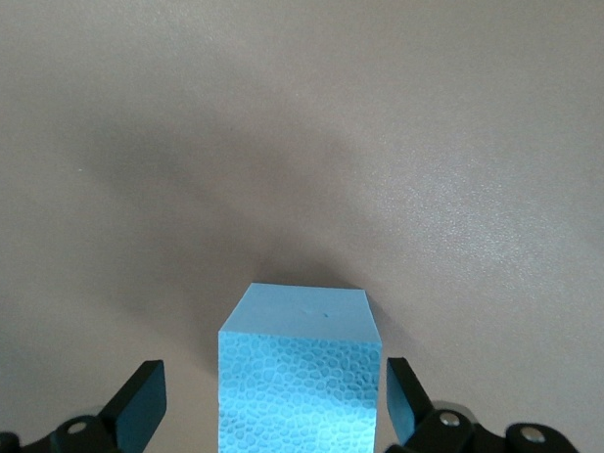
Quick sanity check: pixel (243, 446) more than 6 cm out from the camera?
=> yep
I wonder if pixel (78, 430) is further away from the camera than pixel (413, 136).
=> nope
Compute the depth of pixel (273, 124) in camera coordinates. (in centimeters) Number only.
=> 18.2
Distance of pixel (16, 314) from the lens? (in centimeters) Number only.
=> 20.5
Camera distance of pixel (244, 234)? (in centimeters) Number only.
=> 19.0
